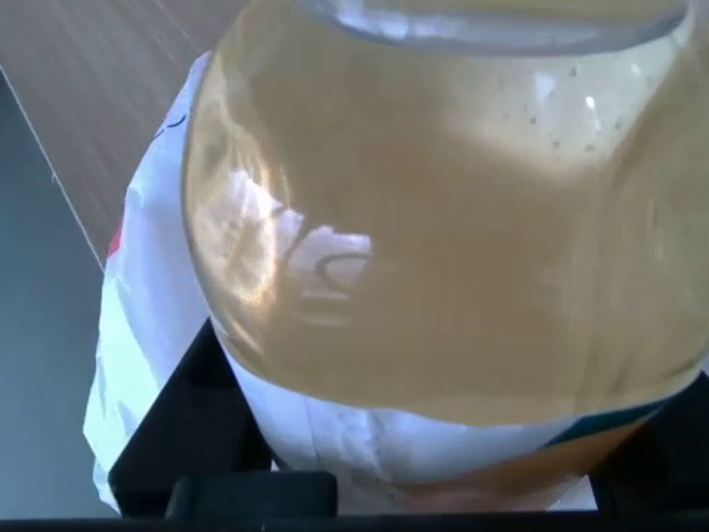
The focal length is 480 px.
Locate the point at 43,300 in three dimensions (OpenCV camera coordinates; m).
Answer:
(-0.674, 0.075, 1.057)

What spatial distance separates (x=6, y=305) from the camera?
105.1 centimetres

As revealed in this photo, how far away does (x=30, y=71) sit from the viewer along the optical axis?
0.381m

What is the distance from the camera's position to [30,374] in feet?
3.151

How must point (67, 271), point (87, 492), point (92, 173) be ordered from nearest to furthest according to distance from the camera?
point (92, 173) < point (87, 492) < point (67, 271)

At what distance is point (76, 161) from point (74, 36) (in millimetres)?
156

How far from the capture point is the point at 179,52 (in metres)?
0.394

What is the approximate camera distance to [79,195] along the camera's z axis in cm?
30.9

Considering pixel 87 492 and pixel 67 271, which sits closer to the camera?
pixel 87 492

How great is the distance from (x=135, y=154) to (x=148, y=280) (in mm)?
199

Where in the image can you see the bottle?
(489, 222)

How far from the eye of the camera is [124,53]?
0.393 m

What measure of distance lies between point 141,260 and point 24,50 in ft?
1.135

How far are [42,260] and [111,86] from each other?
92.6 centimetres

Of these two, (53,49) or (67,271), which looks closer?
(53,49)

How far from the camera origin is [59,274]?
1.096 meters

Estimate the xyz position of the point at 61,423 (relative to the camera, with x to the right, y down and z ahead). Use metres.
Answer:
(-0.545, 0.293, 0.904)

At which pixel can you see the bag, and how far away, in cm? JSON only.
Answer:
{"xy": [142, 311], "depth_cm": 16.1}

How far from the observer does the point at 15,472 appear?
85.6cm
